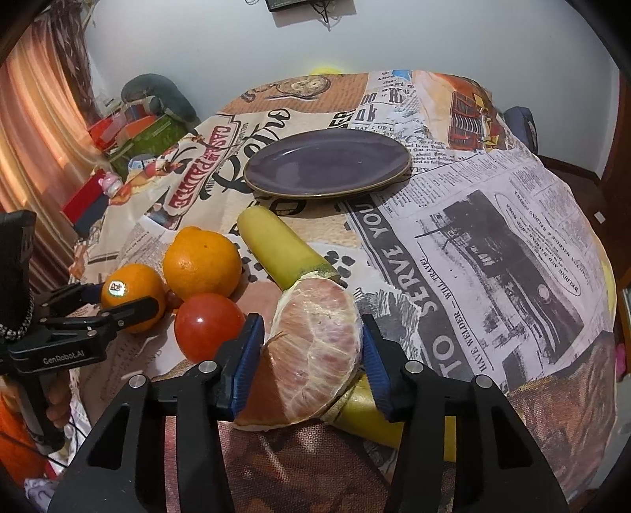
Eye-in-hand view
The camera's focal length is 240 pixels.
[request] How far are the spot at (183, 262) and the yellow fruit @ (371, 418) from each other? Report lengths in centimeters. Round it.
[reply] 15
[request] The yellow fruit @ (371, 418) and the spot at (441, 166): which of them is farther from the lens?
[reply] spot at (441, 166)
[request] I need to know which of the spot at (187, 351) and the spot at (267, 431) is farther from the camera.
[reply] spot at (187, 351)
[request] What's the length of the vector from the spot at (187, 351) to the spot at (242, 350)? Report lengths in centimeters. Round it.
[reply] 7
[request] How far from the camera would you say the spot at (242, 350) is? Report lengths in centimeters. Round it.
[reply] 8
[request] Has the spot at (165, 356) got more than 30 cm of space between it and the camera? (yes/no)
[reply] No.
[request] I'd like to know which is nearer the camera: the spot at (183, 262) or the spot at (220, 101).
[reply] spot at (183, 262)
